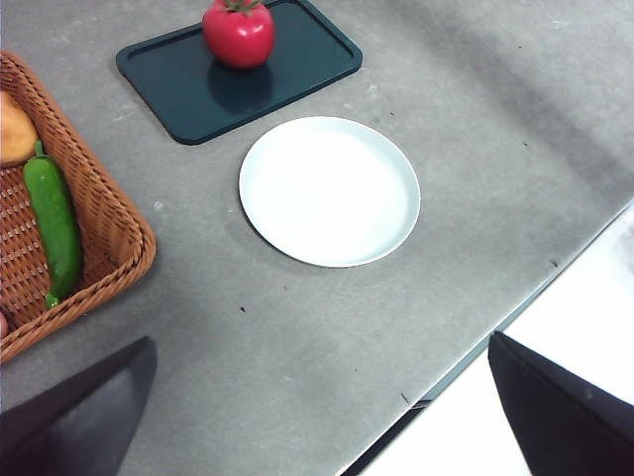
Q1. If I'm looking through this camera, how far away is the spot at pixel (381,257)? Roughly is fine. Answer in a sentence.
A1. In camera coordinates, the spot at pixel (381,257) has a depth of 44 centimeters.

Q2. Which is the closer of the two, the spot at pixel (343,93) or the green cucumber at (55,224)? Answer in a sentence.
A2. Comparing how far the spot at pixel (343,93) and the green cucumber at (55,224) are from the camera, the nearer is the green cucumber at (55,224).

Q3. Can you tell me whether the spot at pixel (593,368) or the spot at pixel (137,98) is closer to the camera? Answer in a sentence.
A3. Weighing the spot at pixel (593,368) against the spot at pixel (137,98) for camera distance, the nearer is the spot at pixel (593,368).

Q4. Does the spot at pixel (133,416) fall at a range of less than 30 centimeters from the camera? Reply YES or NO.
A4. YES

Q5. From the camera, how far is the spot at pixel (536,170)? Roughly is fine. Answer in a sentence.
A5. The spot at pixel (536,170) has a depth from the camera of 53 centimeters.

Q6. Guess how far the spot at pixel (32,294) is from the lens. Roughly is fine. Answer in a sentence.
A6. The spot at pixel (32,294) lies at roughly 37 centimeters from the camera.

